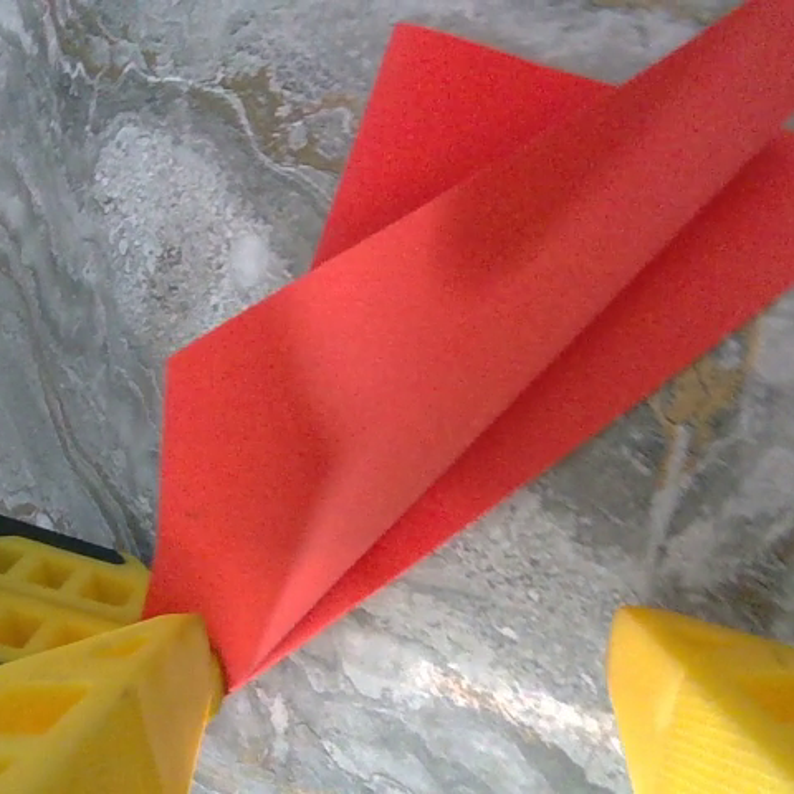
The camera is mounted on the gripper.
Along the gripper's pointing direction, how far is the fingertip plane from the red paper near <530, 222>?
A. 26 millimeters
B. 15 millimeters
A. 26 millimeters
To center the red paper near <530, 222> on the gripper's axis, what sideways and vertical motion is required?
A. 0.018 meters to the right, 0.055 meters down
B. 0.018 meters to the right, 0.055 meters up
B. 0.018 meters to the right, 0.055 meters up
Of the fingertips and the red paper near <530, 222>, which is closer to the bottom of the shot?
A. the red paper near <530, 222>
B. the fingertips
B. the fingertips
